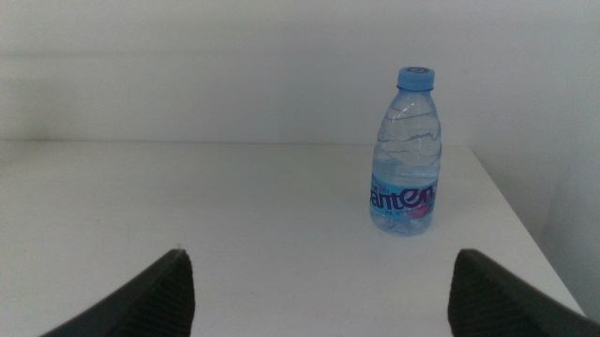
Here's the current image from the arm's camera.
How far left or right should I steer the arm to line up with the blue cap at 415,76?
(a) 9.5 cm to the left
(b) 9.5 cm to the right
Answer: b
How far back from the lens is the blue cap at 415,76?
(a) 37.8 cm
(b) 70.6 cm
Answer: a
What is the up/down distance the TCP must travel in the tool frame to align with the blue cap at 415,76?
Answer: 1.7 cm up
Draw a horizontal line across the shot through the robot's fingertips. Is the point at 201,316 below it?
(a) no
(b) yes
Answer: b
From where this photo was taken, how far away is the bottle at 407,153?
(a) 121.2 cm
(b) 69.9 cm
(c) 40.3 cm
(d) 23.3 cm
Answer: c
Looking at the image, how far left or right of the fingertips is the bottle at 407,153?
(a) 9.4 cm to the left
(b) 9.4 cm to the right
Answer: b
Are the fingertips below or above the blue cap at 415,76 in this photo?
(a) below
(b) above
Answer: a
